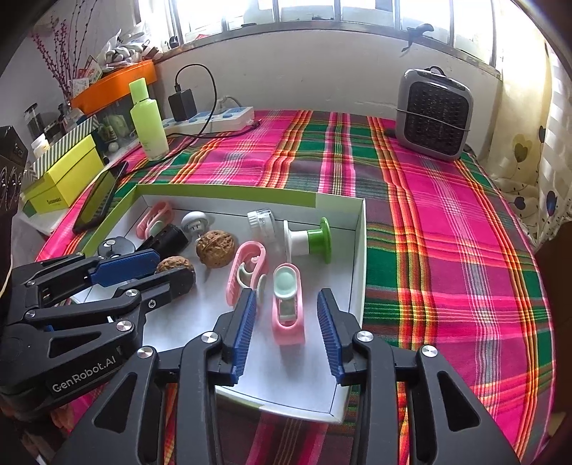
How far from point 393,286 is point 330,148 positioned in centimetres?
21.4

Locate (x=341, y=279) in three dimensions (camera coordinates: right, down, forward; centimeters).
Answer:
(4.1, 2.8, 15.4)

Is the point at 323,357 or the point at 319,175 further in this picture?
the point at 319,175

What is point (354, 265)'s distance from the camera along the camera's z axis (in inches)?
6.06

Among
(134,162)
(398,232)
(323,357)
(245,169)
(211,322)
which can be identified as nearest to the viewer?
(323,357)

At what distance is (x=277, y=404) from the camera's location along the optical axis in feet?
0.336

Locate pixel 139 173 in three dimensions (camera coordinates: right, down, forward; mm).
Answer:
(-247, -113, 304)

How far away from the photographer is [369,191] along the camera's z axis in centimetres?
21.8

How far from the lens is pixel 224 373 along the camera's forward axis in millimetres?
65

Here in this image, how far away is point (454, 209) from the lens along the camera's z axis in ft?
0.639

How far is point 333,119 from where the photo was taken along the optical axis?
0.369m

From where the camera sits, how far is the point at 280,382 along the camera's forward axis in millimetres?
112

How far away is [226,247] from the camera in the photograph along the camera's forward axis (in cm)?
16.1

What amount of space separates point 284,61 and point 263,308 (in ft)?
1.753

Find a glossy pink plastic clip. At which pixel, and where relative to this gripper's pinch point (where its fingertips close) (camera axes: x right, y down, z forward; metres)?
[287, 306], offset (0.001, 0.002, -0.006)

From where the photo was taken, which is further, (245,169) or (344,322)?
(245,169)

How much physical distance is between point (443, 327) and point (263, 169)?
24.6cm

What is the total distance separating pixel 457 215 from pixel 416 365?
205 millimetres
